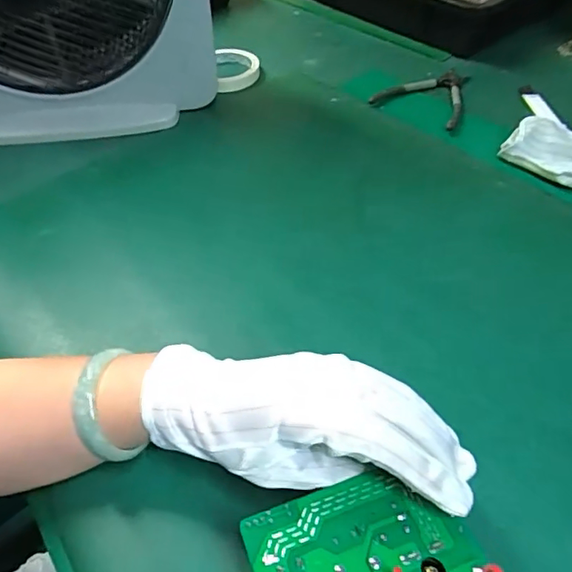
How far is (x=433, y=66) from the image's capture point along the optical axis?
2.313 feet

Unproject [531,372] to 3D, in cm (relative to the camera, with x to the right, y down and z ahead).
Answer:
(17.9, 6.2, 39.0)

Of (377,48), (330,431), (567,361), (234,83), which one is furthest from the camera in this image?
(377,48)

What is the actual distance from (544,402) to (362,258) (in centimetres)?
18.0

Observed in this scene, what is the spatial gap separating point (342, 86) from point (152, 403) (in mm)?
521

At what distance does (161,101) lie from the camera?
614mm

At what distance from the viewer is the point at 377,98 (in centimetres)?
63.2

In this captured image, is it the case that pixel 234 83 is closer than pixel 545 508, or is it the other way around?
pixel 545 508

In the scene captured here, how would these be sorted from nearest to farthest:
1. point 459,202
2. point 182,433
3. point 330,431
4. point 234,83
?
point 330,431, point 182,433, point 459,202, point 234,83

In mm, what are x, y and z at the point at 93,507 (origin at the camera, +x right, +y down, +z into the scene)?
(-125, 142, 327)

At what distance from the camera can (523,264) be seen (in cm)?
45.9

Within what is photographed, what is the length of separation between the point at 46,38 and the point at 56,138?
4.73 inches

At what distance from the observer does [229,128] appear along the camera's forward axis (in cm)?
61.1

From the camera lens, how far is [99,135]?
59.9cm

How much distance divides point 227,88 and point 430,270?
0.384 metres

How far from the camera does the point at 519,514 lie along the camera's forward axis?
332 millimetres

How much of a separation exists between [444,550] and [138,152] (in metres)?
0.500

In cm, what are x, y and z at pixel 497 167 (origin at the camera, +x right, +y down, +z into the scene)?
(22.1, -12.6, 54.4)

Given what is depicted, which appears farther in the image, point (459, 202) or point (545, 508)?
point (459, 202)

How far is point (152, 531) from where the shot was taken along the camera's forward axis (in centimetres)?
32.2

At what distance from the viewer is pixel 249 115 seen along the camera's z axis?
62.7cm

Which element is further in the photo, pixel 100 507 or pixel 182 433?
pixel 100 507

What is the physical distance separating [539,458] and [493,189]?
276mm
